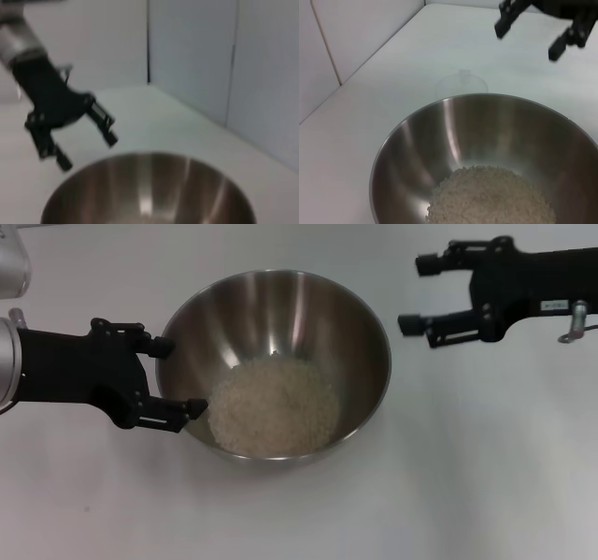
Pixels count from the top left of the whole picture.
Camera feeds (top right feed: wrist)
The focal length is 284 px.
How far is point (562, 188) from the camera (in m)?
0.316
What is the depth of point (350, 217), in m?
0.331
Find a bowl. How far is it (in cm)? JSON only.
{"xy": [453, 130], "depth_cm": 35.3}
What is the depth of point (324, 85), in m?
0.478
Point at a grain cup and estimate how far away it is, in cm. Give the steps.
Position in the image: (461, 84)
Endpoints: (435, 87), (483, 79)
Size in pixels = sqrt((483 - 435)**2 + (87 - 79)**2) = 49 px
Real size ~ 8.6 cm
Distance from the camera = focal length * real size / size in pixels = 284 * 8.6 / 49 = 49.8 cm
